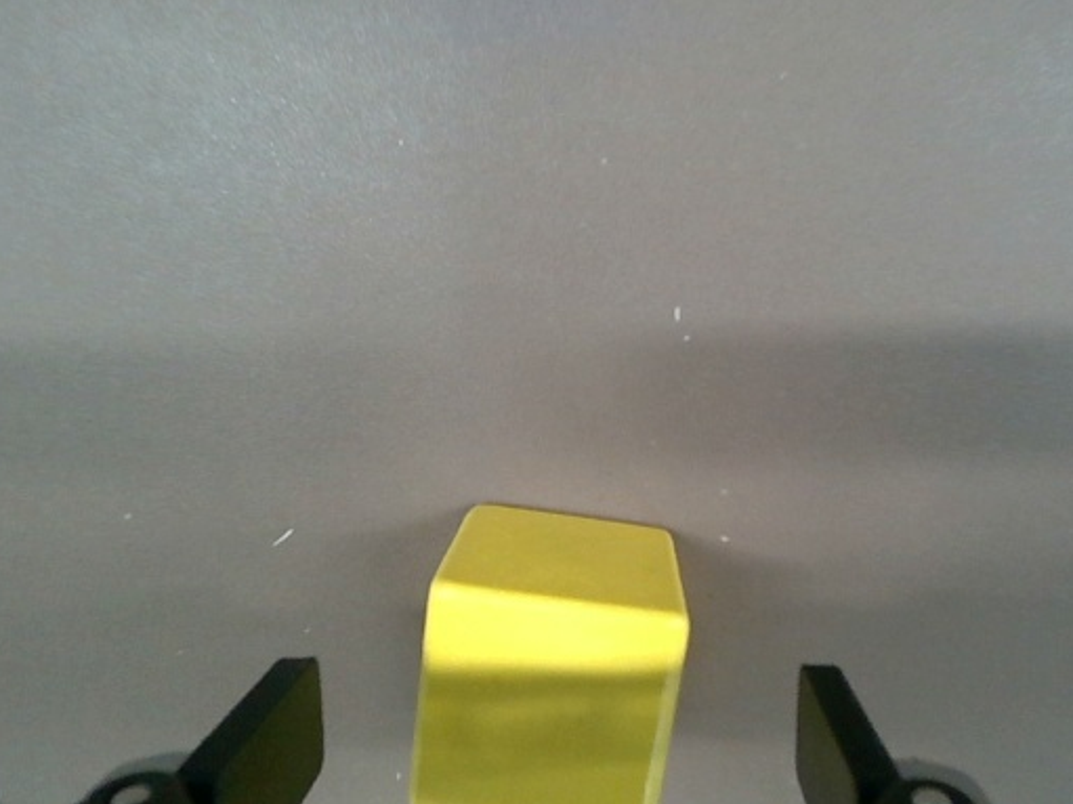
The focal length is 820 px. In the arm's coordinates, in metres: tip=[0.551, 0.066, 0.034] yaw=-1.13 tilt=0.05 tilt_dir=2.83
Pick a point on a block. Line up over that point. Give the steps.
Block: pixel (553, 672)
Where the gripper would land: (567, 685)
Offset right in the picture ≈ -0.002 m
Offset up in the picture ≈ 0.007 m
Picture right, in the arm's axes = (cos(yaw), sin(yaw)) = (cos(-1.13), sin(-1.13)) = (0.427, -0.904)
Picture up, in the arm's axes = (-sin(yaw), cos(yaw)) = (0.904, 0.427)
Move = offset right * picture right + offset up * picture up = -0.002 * (0.427, -0.904) + 0.007 * (0.904, 0.427) = (0.005, 0.005) m
Goal = tip + move = (0.551, 0.066) + (0.005, 0.005) = (0.556, 0.071) m
Distance to move = sqrt(0.005^2 + 0.005^2) = 0.007 m
Lined up before the move (within 0.02 m)? 0.007 < 0.02, so yes
